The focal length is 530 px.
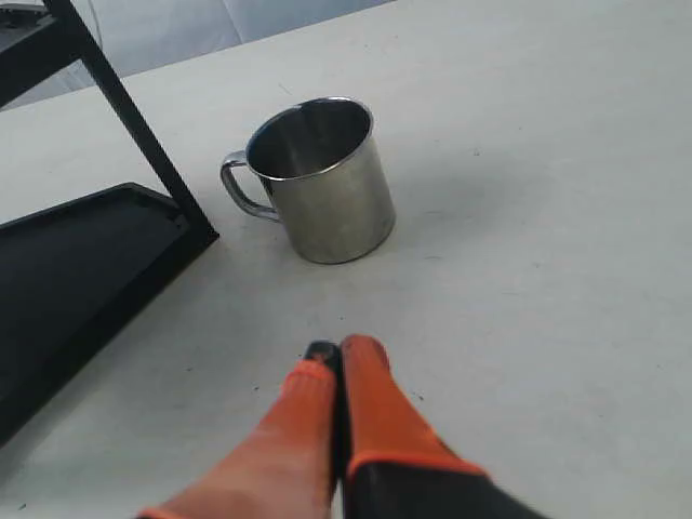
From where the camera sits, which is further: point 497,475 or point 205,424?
point 205,424

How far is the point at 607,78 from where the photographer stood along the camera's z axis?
0.41 m

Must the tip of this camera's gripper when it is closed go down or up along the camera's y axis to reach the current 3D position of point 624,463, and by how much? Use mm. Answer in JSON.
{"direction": "down", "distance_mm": 64}

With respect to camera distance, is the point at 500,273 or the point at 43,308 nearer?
the point at 500,273

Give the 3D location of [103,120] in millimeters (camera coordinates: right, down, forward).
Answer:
(-281, -136, 625)

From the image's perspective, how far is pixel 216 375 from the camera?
318mm

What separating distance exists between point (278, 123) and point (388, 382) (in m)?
0.28

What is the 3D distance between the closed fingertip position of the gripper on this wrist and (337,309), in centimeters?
20.8

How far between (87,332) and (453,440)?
0.24 meters

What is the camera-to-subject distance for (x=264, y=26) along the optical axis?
70.9 cm

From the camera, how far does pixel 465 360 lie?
0.28 meters

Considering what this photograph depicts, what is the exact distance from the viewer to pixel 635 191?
32.8 centimetres

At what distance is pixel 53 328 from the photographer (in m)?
0.37

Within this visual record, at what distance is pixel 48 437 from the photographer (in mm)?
323

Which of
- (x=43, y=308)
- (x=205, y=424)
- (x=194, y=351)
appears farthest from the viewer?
(x=43, y=308)

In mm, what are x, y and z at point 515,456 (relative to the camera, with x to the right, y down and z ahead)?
(77, 99, 242)

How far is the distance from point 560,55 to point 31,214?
1.560 feet

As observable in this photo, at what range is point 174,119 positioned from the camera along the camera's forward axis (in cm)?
57.8

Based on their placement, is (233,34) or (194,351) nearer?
(194,351)

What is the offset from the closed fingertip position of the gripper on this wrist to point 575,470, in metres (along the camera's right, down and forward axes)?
(0.100, 0.068, 0.111)

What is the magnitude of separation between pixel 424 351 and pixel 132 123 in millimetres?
224

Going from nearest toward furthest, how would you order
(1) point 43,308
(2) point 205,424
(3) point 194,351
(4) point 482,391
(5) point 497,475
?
(5) point 497,475 → (4) point 482,391 → (2) point 205,424 → (3) point 194,351 → (1) point 43,308

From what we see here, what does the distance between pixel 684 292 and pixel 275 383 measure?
22.1 centimetres

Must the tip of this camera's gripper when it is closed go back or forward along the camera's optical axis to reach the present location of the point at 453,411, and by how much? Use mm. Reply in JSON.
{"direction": "forward", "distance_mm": 143}

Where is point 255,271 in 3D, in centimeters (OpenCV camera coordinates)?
(-6.2, 2.4, 37.1)

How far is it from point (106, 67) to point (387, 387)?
28.7 centimetres

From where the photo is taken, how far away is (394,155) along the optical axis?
0.42 m
